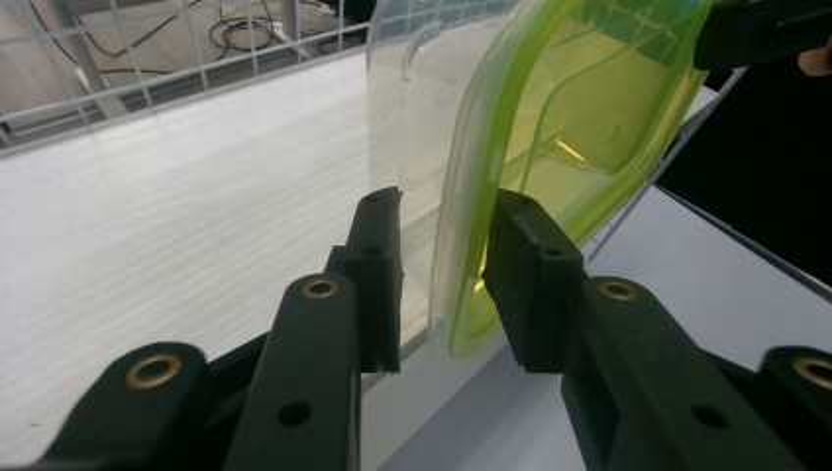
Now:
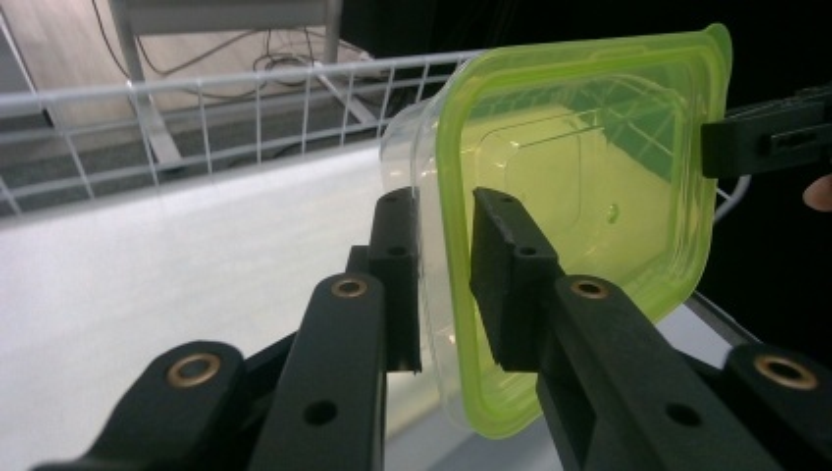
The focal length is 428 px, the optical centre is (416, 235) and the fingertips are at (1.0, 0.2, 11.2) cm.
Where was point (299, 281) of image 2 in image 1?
[269, 205]
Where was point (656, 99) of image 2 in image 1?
out of view
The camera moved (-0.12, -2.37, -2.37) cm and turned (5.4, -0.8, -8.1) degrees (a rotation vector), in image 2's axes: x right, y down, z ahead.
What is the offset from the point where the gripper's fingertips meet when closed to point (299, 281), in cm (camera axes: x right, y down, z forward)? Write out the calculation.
Same point in image 1: (269, 205)
Lens distortion: small
With the camera's turn undone = (269, 205) rotated by (-5.4, 0.8, 8.1) degrees = (279, 225)
Parallax in y = 225 - 281 = -56 px
Pixels from centre = 225 - 235 = -10 px
Depth = (focal length * move down - pixels from centre * move ahead) / parallax = (428 * (-2.37) - (-10) * (-2.37)) / (-56) = (-1014.36 - 23.7) / (-56) = -1038.06 / (-56) = 18.5 cm
Right of the camera = (x - centre x) * depth / focal length = (299 - 416) * 18.5 / 428 = -5.1 cm
Down from the camera = (y - centre y) * depth / focal length = (281 - 235) * 18.5 / 428 = 2.0 cm
Offset = (right, down, depth) - fingertips = (-5.1, 2.0, 18.5) - (1.0, 0.2, 11.2) = (-6.1, 1.8, 7.3) cm
If I closed now, would that point be between the fingertips? no
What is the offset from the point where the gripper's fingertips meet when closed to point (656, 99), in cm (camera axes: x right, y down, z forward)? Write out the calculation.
Same point in image 1: out of view, so can't triangulate
Estimated depth ≈ 18.0 cm
Right of the camera = (x - centre x) * depth / focal length = (656 - 416) * 18.0 / 428 = 10.1 cm
Down from the camera = (y - centre y) * depth / focal length = (99 - 235) * 18.0 / 428 = -5.7 cm
Offset = (right, down, depth) - fingertips = (10.1, -5.7, 18.0) - (1.0, 0.2, 11.2) = (9.1, -5.9, 6.8) cm
If I closed now, would that point be between the fingertips? no
